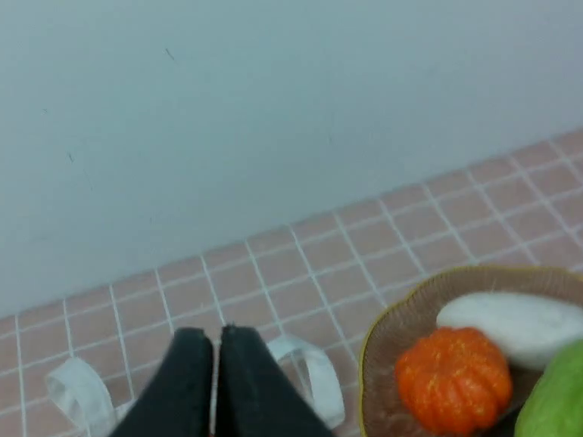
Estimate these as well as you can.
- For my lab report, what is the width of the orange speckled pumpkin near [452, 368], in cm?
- 7.7 cm
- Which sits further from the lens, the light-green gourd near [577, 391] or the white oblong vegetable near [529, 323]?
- the white oblong vegetable
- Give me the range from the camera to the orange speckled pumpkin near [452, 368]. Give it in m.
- 0.487 m
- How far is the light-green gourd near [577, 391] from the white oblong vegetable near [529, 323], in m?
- 0.076 m
